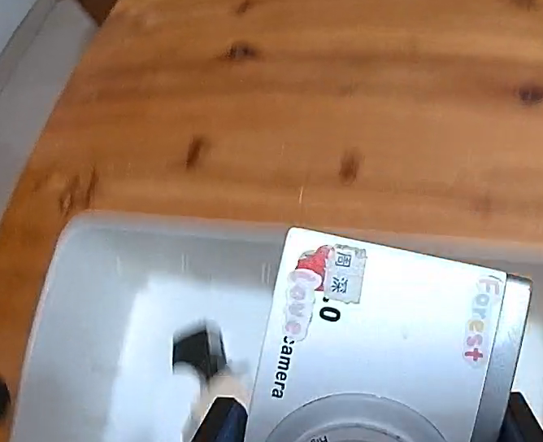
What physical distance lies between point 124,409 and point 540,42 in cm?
41.1

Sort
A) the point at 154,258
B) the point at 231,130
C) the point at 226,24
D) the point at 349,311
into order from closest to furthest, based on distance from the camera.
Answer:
the point at 349,311 → the point at 154,258 → the point at 231,130 → the point at 226,24

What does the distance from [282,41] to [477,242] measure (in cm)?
25.0

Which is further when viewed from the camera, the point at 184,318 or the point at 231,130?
the point at 231,130

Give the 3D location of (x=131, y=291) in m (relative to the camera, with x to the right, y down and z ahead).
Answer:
(-0.102, 0.048, 0.350)

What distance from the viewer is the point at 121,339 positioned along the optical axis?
0.342 m

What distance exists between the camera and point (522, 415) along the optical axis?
9.3 cm

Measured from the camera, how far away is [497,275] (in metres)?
0.095

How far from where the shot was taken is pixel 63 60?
181.8 centimetres

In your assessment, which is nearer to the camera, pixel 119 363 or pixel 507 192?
pixel 507 192

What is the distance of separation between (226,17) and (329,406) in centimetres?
45.1

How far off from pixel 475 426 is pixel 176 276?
0.270m

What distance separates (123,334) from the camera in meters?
0.345

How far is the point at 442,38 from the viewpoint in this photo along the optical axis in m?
0.366

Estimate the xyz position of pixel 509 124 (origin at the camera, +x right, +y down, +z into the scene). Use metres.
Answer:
(0.159, -0.070, 0.312)

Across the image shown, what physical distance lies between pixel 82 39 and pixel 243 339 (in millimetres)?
1883

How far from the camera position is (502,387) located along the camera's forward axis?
91mm

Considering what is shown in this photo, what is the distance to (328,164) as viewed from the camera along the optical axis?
0.349 meters

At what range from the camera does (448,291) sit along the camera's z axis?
0.096 metres

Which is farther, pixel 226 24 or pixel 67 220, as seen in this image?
pixel 226 24

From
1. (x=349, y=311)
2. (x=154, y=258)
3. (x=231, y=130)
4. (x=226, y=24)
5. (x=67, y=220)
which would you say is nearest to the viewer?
(x=349, y=311)

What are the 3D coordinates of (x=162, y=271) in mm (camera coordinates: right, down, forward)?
(-75, 33, 340)

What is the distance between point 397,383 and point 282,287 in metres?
0.031
